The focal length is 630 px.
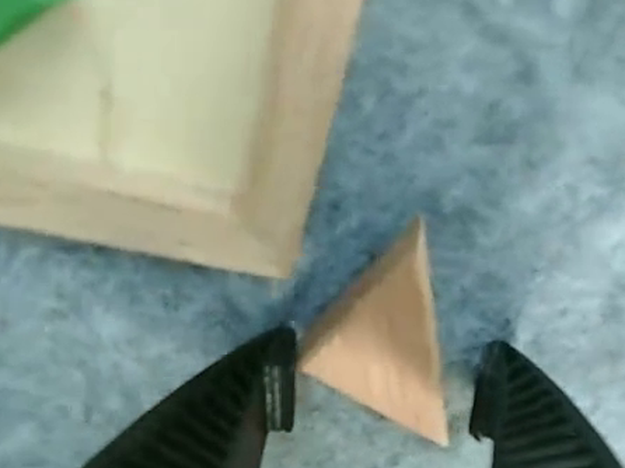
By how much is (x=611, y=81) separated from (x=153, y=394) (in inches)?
3.74

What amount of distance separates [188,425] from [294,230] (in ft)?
0.109

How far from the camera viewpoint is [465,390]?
0.392ft

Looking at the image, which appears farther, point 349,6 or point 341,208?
point 341,208

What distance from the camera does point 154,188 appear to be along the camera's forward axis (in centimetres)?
9.0

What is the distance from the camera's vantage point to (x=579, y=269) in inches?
4.08

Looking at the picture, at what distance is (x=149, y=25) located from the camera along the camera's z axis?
3.23 inches

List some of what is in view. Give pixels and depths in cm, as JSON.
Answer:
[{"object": "small tan triangle", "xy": [380, 336], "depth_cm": 10.4}]

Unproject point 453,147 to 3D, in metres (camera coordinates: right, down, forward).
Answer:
(0.021, -0.013, 0.093)

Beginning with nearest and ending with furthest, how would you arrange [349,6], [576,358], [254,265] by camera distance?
[349,6]
[254,265]
[576,358]

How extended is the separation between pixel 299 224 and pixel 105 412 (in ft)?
0.204

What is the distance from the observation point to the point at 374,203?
9.8 centimetres

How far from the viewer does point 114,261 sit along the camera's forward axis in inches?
4.12

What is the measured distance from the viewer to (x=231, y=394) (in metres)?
0.101

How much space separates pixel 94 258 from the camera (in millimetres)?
105

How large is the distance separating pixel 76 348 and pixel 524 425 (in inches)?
3.05

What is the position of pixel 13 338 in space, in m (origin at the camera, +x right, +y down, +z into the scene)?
(-0.053, 0.018, 0.114)

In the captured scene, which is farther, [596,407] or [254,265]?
[596,407]
